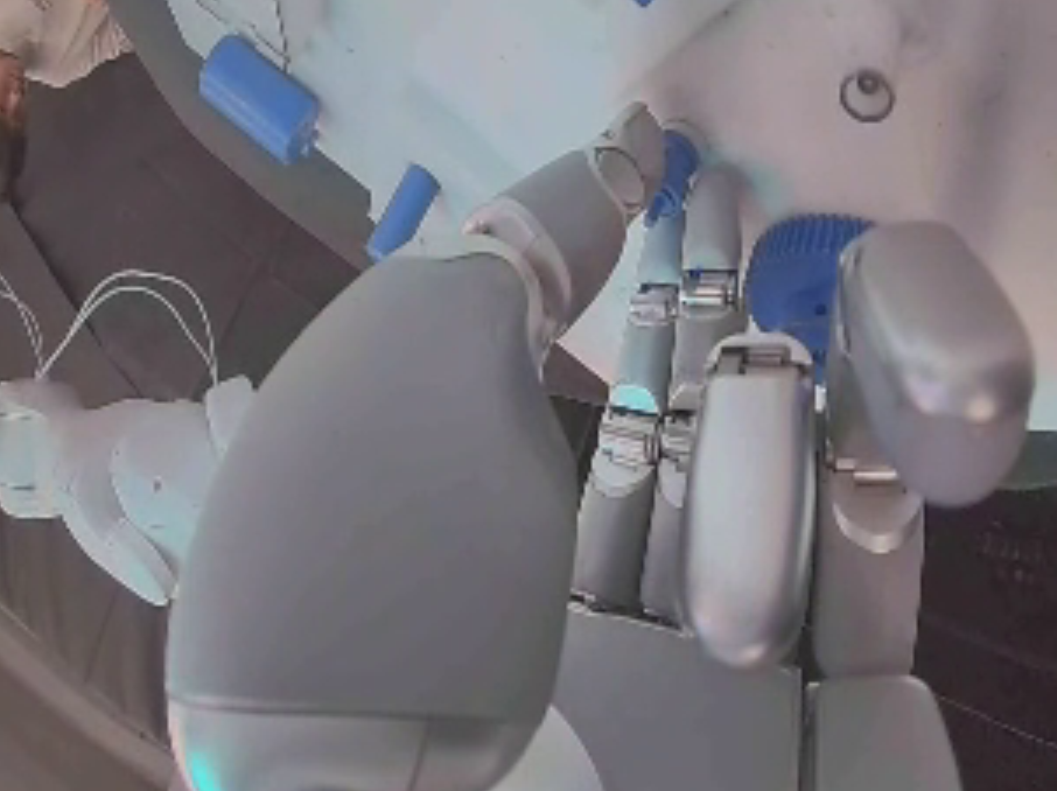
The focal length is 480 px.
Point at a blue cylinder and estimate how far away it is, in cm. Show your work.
Location: (236, 78)
Edges: (239, 124), (283, 73)
Size in the image = sqrt((283 - 239)**2 + (124 - 73)**2) = 67 px
Actual size ~ 3.0 cm
Depth = focal length * actual size / size in the image = 480 * 3.0 / 67 = 21.5 cm
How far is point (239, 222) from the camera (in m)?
0.994
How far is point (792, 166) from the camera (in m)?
0.106
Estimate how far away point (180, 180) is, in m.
0.962
